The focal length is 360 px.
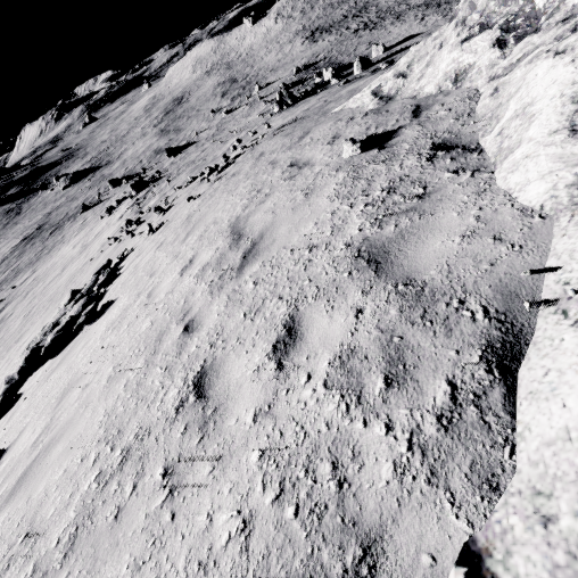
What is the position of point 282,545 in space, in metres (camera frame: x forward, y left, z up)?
(2.10, 0.03, -1.44)

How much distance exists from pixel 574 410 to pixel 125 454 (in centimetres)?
375

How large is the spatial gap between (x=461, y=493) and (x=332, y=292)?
207cm

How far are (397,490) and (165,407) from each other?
2707 mm

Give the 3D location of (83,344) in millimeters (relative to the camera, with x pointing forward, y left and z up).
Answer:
(8354, 4544, -1209)

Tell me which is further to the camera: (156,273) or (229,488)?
(156,273)

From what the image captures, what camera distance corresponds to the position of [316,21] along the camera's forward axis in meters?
74.7

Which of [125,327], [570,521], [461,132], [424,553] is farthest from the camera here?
[125,327]

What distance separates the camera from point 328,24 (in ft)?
226

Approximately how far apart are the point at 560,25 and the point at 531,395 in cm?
549

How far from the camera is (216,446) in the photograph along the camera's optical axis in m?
3.01

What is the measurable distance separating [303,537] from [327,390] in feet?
3.02

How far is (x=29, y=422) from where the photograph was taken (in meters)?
6.72

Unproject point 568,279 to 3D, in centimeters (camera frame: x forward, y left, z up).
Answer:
(215, -171, 6)

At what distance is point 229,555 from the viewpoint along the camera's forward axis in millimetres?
2260

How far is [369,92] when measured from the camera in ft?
30.4

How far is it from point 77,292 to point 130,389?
10.9m

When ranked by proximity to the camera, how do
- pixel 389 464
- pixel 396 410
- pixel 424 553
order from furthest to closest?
1. pixel 396 410
2. pixel 389 464
3. pixel 424 553

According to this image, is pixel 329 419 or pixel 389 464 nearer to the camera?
pixel 389 464

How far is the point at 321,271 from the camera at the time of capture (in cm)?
396

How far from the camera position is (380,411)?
2.31m

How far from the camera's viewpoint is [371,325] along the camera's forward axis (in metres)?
2.90

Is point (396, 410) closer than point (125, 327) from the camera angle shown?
Yes
